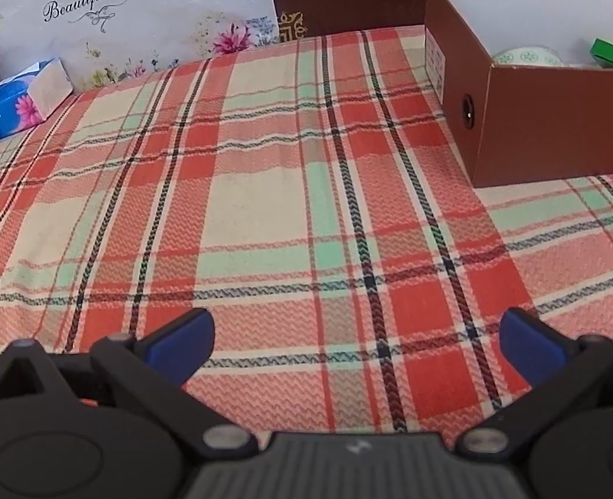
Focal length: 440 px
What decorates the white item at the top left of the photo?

It has printed flowers, including a bright pink one, along with some fancy dark lettering.

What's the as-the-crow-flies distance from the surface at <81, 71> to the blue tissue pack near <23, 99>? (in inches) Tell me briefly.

Roughly 4.3 in in a straight line.

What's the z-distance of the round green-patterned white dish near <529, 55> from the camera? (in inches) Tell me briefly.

Close to 9.8 in.

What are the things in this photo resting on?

They are resting on a woven plaid cloth in red, cream, pale green and black.

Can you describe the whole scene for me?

A black gripper with blue pads on its fingers reaches in from the bottom, over a plaid cloth whose middle is empty. Around the far edge are a reddish-brown box with a round pale green and white item in it, a white floral-printed item, a dark brown item with a gold design, and a small blue and white pack with a pink flower. A bit of something green also shows at the right edge.

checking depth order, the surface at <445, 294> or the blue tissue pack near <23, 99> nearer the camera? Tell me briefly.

The closer one is the surface at <445, 294>.

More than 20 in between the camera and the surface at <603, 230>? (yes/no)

no

